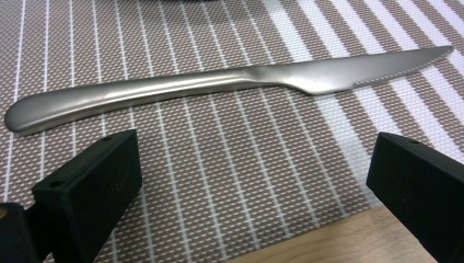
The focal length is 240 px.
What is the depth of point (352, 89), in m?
0.125
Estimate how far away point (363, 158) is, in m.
0.108
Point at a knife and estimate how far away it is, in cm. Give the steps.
Pixel: (219, 87)
Opposite edges: (5, 117), (444, 57)
Apparent span = √((444 − 5)² + (117 − 57)²) = 443 px
Actual span ≈ 22.6 cm
Depth = focal length × actual span ÷ apparent span = 240 × 22.6 ÷ 443 = 12.2 cm
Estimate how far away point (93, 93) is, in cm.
10.8
